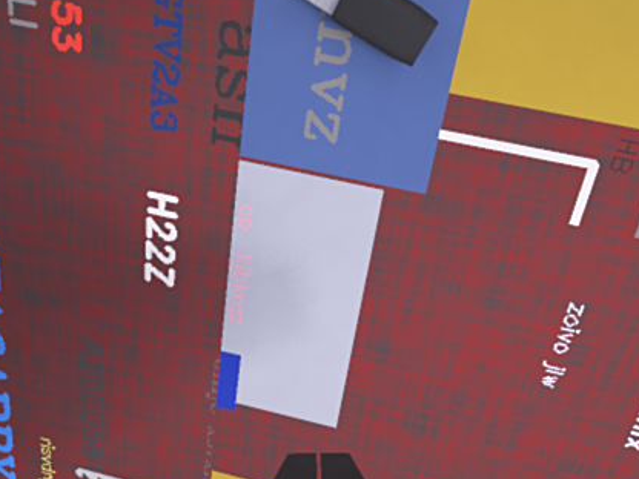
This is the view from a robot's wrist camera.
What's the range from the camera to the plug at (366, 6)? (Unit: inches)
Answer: I'd say 6.6 in.
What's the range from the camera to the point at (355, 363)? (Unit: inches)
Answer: I'd say 8.6 in.
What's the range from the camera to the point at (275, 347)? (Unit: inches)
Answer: I'd say 8.8 in.
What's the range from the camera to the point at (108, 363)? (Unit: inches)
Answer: I'd say 9.5 in.
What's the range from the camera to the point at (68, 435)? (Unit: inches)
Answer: I'd say 10.2 in.
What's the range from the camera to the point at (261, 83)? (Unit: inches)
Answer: I'd say 7.5 in.
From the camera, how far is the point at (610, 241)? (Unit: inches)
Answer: About 7.4 in.
